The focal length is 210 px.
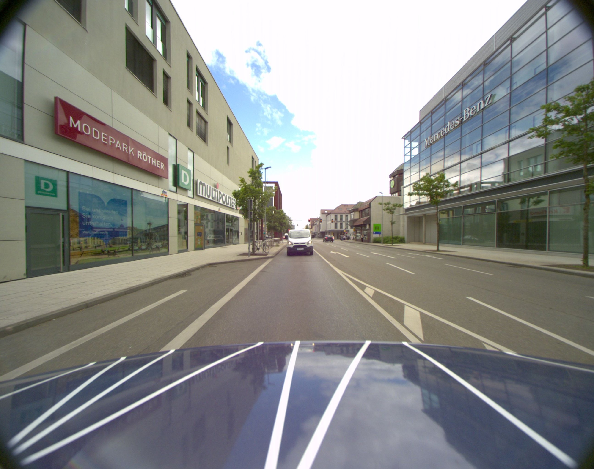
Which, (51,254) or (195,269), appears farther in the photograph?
(195,269)

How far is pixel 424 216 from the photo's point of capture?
31.1 meters

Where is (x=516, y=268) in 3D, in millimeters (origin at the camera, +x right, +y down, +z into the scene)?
(10866, 1561, 10376)

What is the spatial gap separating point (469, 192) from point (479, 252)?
20.9ft

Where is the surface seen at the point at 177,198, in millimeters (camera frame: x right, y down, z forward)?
(-8260, -2639, 14295)

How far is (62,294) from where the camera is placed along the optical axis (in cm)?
561

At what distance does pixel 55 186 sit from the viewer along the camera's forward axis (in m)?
7.24

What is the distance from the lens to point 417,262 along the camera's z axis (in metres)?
12.3

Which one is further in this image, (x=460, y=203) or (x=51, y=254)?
(x=460, y=203)

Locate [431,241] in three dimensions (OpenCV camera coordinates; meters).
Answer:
(18.33, 0.71, 28.66)

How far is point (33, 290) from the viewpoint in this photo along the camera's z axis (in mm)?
5862

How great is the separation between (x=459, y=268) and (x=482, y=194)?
13299 millimetres

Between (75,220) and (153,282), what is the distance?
4105mm

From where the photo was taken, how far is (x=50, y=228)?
7106mm

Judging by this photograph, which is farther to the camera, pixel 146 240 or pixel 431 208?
pixel 431 208

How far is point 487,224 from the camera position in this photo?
18612mm

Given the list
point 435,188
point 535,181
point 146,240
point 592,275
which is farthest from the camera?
point 435,188

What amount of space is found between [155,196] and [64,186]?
4659mm

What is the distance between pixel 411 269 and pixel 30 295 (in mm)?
12850

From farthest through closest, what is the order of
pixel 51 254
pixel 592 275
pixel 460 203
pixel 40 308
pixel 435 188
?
pixel 460 203, pixel 435 188, pixel 592 275, pixel 51 254, pixel 40 308

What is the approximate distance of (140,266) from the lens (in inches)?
391

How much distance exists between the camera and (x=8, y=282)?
6041 mm

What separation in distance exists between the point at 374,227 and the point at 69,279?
39853 mm
